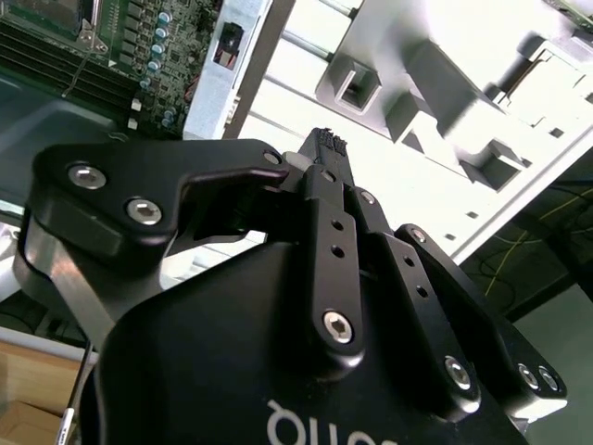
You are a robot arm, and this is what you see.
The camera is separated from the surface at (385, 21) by 30.4 centimeters.
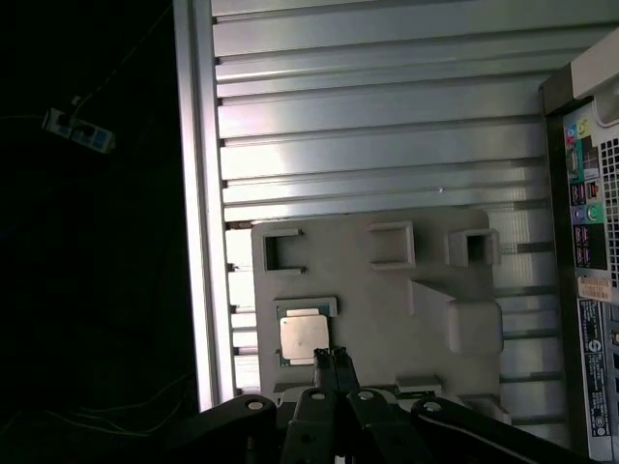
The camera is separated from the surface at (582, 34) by 34.5 centimeters.
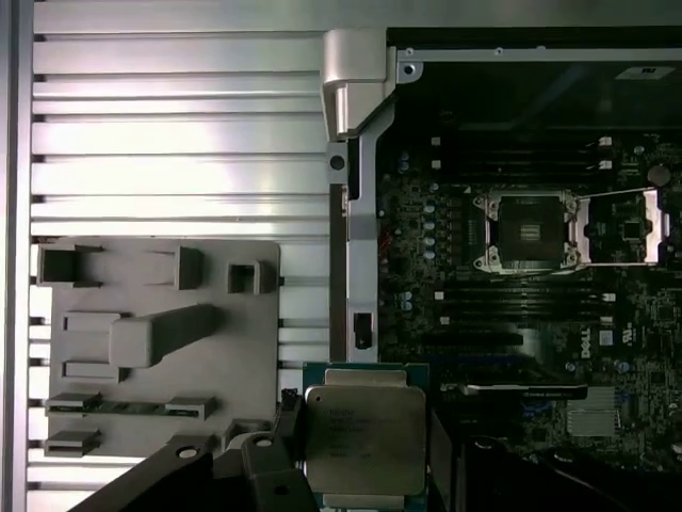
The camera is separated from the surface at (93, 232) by 40.9 centimeters.
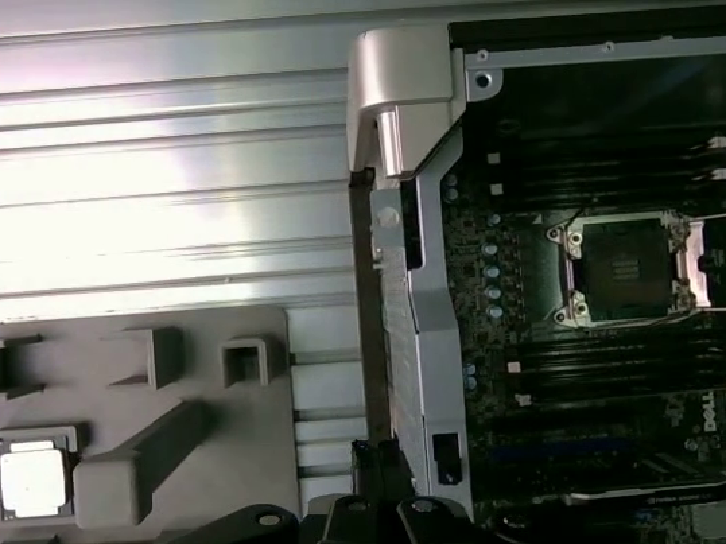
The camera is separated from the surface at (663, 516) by 35.7 centimeters.
